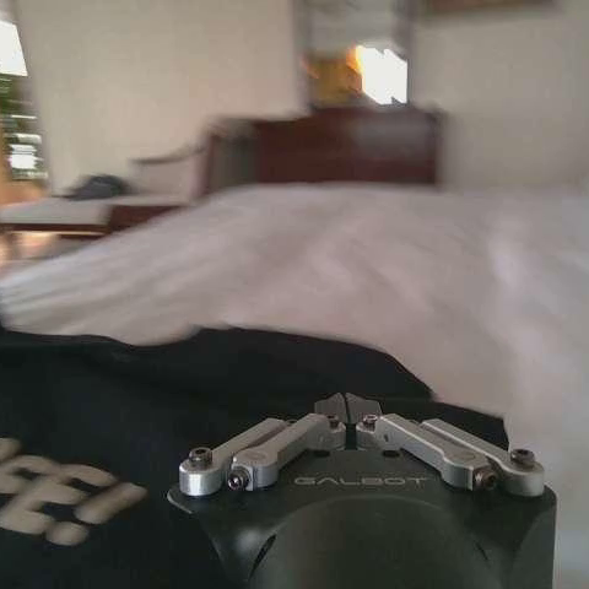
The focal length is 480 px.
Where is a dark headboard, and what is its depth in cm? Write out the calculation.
Location: (335, 144)
Endpoints: (254, 145), (438, 145)
Apparent span = 438 - 254 = 184 px
Physical span ≈ 109.9 cm
Distance from the camera = focal length × physical span / apparent span = 480 × 109.9 / 184 = 286.7 cm
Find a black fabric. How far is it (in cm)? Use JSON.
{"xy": [103, 404], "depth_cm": 33.7}
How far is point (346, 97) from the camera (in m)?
3.115
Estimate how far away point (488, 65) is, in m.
2.852
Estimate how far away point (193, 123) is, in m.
3.480
